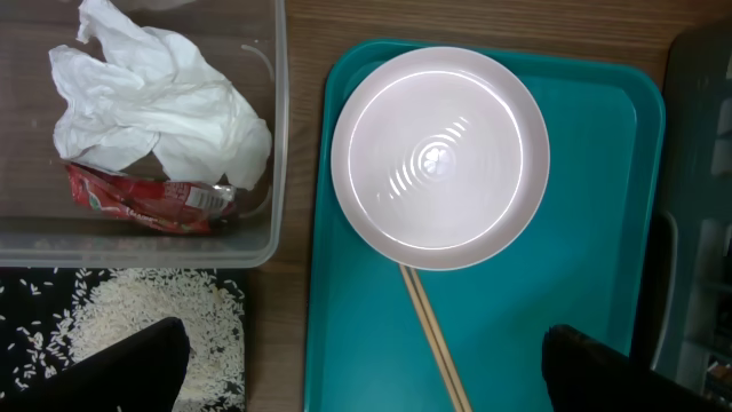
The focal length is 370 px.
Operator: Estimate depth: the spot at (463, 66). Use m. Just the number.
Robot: 0.310
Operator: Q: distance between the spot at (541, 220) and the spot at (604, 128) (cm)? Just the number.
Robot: 10.2
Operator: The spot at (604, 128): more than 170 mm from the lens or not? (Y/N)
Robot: Y.
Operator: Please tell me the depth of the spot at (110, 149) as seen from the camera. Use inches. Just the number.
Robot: 11.5
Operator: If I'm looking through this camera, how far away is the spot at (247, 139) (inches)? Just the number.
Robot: 11.9
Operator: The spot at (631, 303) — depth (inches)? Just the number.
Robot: 13.6
